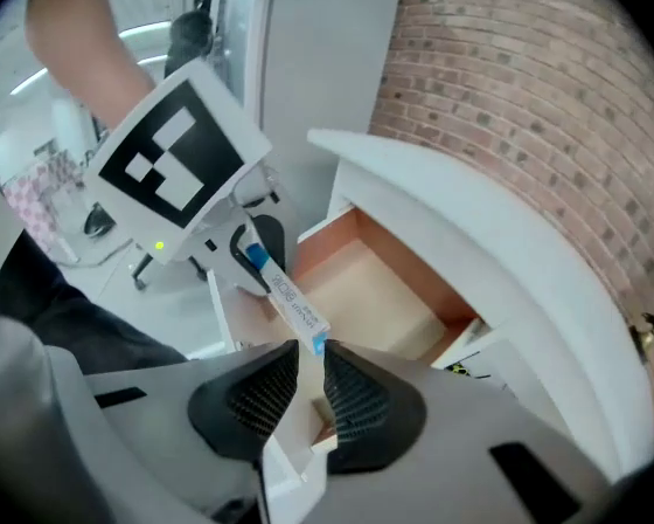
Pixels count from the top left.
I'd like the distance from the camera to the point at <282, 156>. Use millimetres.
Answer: Depth: 532 millimetres.
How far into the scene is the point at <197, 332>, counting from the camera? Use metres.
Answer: The point at <197, 332> sits about 0.710 metres away.
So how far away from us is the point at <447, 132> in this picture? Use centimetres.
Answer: I'd estimate 43.5 centimetres.
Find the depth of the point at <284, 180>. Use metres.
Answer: The depth is 0.605 metres.
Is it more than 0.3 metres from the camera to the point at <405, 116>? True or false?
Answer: true
